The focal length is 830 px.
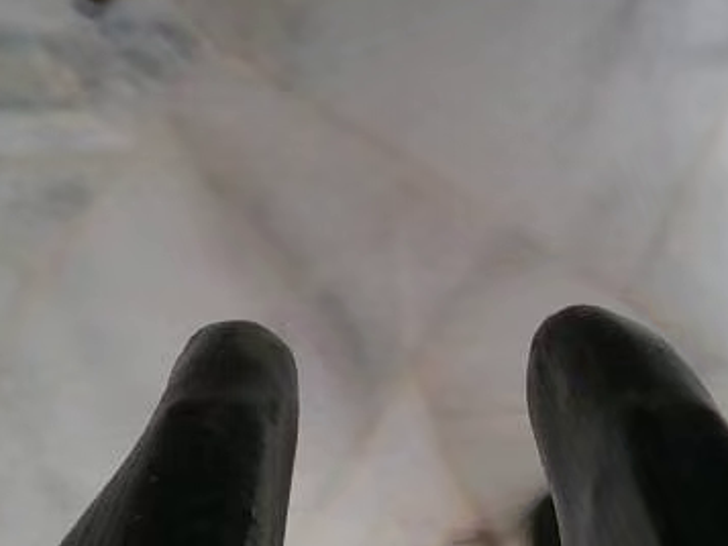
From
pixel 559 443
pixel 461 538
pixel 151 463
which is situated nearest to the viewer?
pixel 151 463

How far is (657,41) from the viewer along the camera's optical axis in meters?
0.674

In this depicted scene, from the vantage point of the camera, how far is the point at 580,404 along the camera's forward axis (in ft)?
0.280

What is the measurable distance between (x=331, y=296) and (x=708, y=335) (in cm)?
29.1

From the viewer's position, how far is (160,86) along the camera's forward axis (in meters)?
0.724

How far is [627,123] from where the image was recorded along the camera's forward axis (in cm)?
66.8

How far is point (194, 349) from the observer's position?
0.095 meters

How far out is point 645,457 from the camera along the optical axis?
0.227 feet

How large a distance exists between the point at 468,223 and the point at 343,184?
0.106m

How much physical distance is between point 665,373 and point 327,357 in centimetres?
58.8

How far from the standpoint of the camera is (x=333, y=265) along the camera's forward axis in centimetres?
67.7

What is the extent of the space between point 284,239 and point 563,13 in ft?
0.960

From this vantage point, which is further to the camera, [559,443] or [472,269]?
[472,269]

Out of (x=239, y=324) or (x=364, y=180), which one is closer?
(x=239, y=324)

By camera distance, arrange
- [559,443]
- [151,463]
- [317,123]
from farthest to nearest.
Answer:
[317,123] → [559,443] → [151,463]

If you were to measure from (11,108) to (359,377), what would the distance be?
0.406 meters

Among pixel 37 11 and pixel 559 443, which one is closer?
pixel 559 443

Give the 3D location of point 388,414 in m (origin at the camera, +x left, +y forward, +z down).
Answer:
(-0.018, 0.648, 0.111)

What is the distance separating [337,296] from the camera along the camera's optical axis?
0.672 meters

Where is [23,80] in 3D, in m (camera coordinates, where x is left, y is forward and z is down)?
(0.309, 0.765, -0.174)

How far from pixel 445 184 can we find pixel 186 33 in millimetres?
262

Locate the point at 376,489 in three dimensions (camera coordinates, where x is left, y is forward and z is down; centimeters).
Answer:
(-0.9, 63.6, 16.7)

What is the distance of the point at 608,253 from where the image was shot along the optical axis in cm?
65.4
